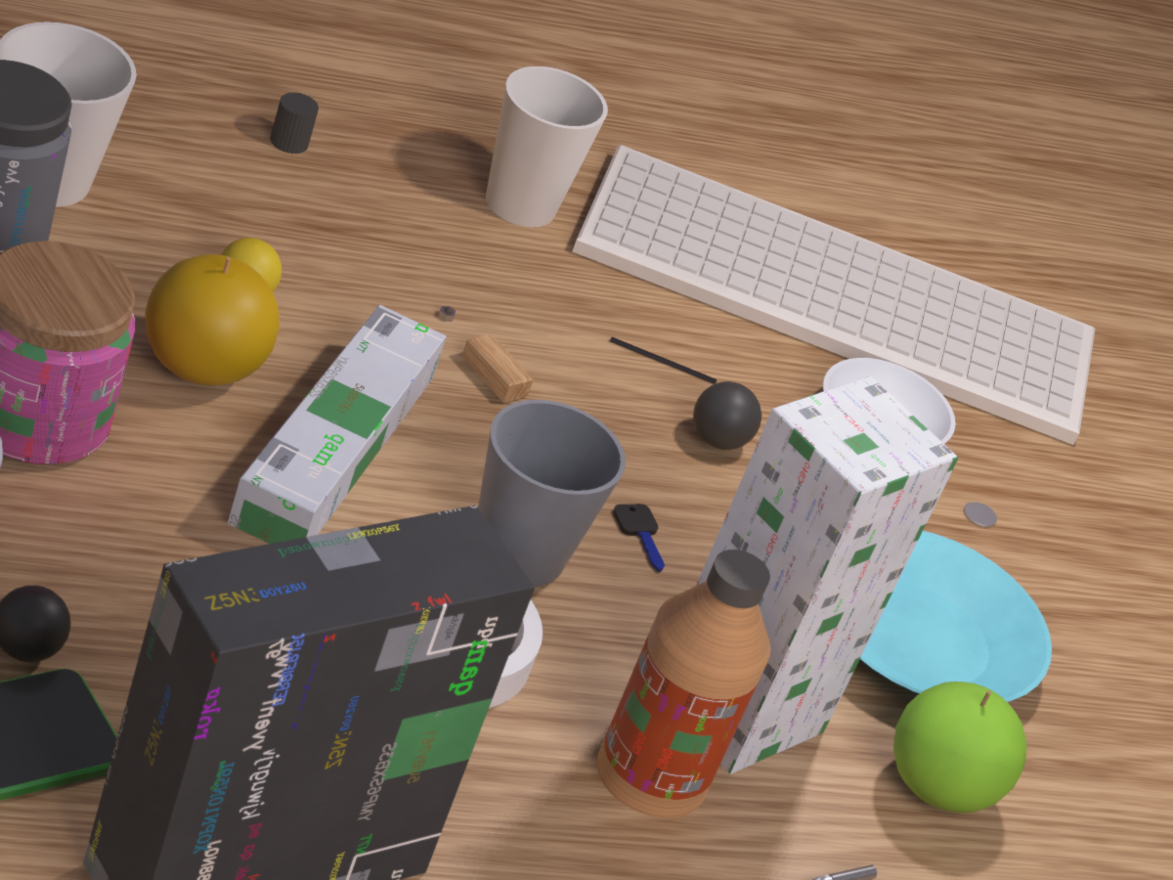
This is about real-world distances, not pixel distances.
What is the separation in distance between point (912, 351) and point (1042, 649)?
28.4 centimetres

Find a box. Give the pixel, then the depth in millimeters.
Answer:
(336, 429), 1641 millimeters

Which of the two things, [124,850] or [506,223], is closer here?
[124,850]

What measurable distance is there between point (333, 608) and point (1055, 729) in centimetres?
56.8

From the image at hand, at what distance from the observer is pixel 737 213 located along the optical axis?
1.970 m

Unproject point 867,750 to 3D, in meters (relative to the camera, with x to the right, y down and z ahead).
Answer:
(0.159, 0.176, 1.620)

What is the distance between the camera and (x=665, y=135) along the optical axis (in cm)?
205.2

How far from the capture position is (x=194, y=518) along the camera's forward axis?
160.4cm

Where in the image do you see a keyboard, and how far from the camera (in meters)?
(839, 291), 1.933 meters

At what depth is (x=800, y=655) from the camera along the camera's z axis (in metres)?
1.527

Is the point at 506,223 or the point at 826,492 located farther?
the point at 506,223

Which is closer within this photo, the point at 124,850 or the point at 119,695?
the point at 124,850

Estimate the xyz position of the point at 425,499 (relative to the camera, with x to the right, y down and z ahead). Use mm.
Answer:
(-94, 35, 1674)

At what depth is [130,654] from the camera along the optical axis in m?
1.510

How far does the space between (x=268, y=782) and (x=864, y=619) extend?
0.380 metres

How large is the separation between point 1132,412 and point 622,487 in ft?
1.374

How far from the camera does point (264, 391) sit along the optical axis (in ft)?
5.597

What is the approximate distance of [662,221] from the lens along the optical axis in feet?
6.351

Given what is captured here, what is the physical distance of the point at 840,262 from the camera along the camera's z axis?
1.964m
